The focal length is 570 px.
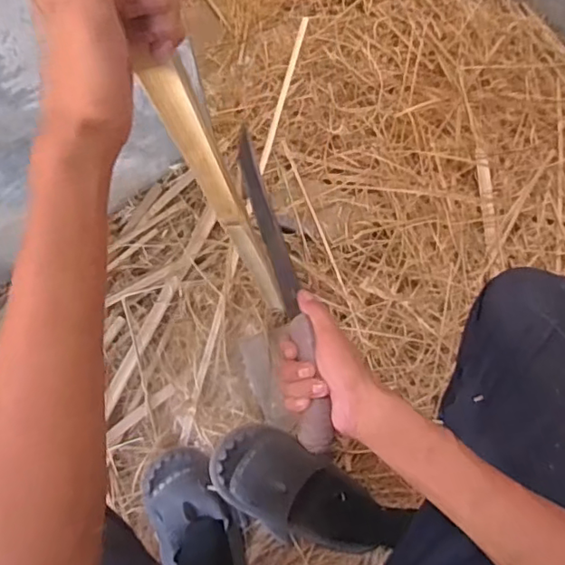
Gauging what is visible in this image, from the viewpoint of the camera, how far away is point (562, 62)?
1.122 m

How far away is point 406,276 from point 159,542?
596mm

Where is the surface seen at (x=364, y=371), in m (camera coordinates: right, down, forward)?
(0.074, 0.081, 0.518)

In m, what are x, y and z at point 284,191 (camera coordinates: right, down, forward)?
(0.003, -0.166, 1.040)

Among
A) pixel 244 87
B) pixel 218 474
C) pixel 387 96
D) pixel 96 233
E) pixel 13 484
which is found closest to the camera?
pixel 13 484

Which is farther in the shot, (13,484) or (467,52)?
(467,52)

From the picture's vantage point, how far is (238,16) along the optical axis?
1.283 metres

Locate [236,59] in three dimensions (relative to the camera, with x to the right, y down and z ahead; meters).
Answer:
(-0.100, -0.486, 1.239)

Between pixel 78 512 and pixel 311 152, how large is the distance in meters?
0.878

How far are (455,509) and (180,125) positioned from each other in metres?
0.388

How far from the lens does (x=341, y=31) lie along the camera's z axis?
3.883ft

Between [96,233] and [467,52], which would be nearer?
[96,233]

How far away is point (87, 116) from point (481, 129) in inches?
36.92

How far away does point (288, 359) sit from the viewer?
22.11 inches

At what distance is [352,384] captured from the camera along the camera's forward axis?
0.517m

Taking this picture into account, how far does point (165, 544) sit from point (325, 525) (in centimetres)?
25.5

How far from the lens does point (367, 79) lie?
113.0cm

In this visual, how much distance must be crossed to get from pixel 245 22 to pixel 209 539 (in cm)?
105.9

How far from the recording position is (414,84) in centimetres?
109.5

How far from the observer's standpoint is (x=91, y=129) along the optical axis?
0.307 metres

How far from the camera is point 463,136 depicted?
3.511ft

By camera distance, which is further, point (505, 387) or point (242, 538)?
point (242, 538)

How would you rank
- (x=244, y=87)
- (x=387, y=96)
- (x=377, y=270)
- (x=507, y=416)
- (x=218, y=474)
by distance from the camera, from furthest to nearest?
(x=244, y=87) → (x=387, y=96) → (x=377, y=270) → (x=218, y=474) → (x=507, y=416)
